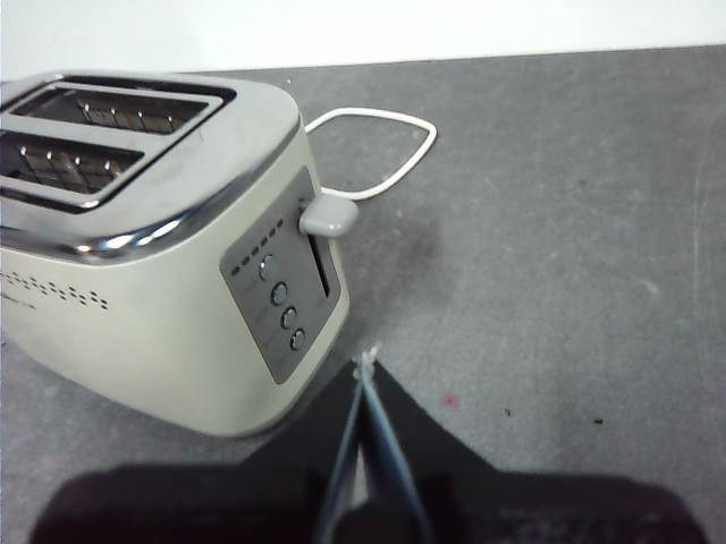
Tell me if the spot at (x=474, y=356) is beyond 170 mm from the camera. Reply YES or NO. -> YES
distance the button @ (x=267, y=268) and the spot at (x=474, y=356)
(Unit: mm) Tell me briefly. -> About 168 mm apart.
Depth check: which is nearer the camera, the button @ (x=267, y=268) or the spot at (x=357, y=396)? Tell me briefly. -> That would be the spot at (x=357, y=396).
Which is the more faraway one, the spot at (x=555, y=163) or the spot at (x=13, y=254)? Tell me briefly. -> The spot at (x=555, y=163) is further away.
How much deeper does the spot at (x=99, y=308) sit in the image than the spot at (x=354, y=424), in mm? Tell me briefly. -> About 141 mm further away.
